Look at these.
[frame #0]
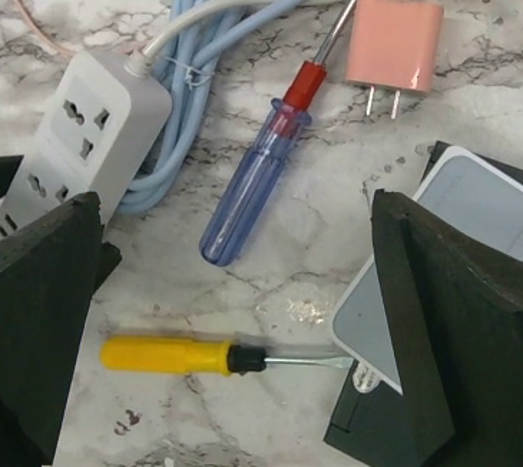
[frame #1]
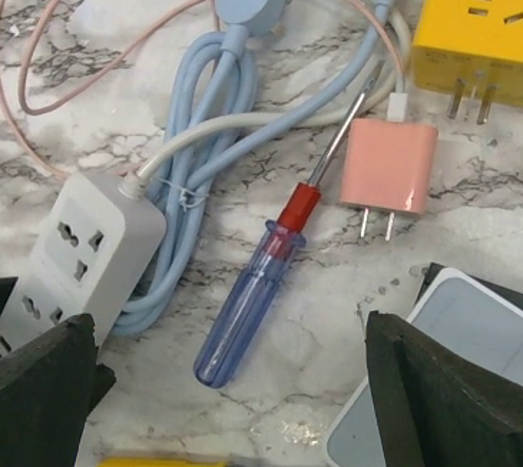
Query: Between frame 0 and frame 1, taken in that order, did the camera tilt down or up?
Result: up
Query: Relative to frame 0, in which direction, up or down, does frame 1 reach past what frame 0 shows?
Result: up
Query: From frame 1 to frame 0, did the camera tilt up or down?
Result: down
